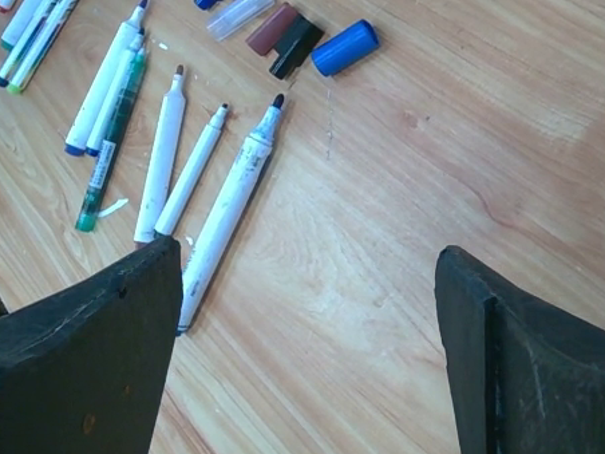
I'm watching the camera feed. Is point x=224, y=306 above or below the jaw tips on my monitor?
Below
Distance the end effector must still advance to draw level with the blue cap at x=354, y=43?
14.5 cm
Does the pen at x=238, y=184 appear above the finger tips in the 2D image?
Yes
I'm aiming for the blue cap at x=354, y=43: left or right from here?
Right
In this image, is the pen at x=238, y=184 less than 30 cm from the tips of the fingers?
Yes
